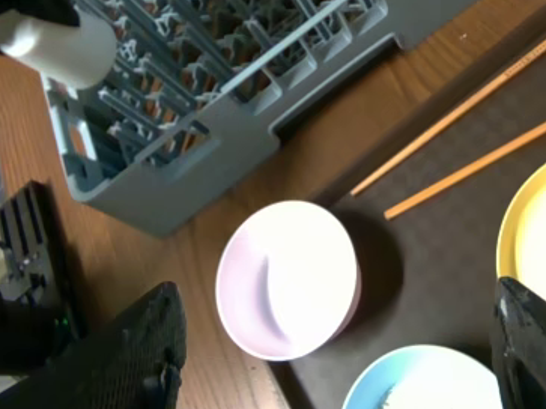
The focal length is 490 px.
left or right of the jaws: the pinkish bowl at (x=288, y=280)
left

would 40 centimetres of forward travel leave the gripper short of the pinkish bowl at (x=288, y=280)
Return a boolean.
false

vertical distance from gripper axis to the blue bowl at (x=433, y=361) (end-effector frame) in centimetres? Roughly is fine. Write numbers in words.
down twenty centimetres

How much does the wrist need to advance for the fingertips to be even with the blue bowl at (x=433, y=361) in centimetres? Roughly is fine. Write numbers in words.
seventeen centimetres

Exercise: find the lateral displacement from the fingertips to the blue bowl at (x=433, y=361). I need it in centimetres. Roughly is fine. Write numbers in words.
right seven centimetres

